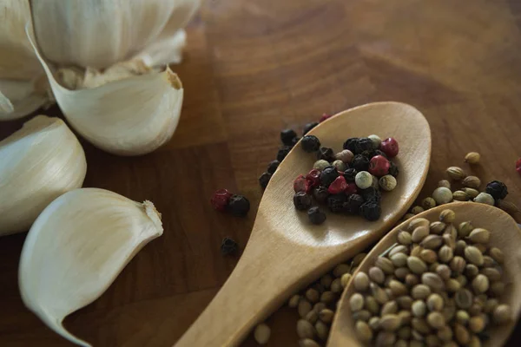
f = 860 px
[request] Find the distance between the white garlic clove seen at (122, 109) and the camera. Answer in a sentence.
[reply] I'd say 6.9 inches.
[request] Find the distance between the point at (44, 9) and the white garlic clove seen at (122, 109). Answer in a sentence.
[reply] It comes to 1.0 inches.
[request] Can you estimate how far the point at (155, 15) is from the point at (372, 212)? Answer in a sentence.
[reply] That's roughly 2.5 inches.
[request] Would you say the point at (131, 12) sits under 20 inches away from the camera? (Y/N)
[reply] Y
[request] How far does the camera sit from the point at (155, 15)? Tell me briefly.
[reply] 7.3 inches from the camera.
[request] How far back from the lens is the point at (372, 212)? Answer in a sentence.
[reply] It's 6.6 inches away.
[request] Quick one: depth of the point at (44, 9)? Tell me briefly.
[reply] About 6.9 inches from the camera.
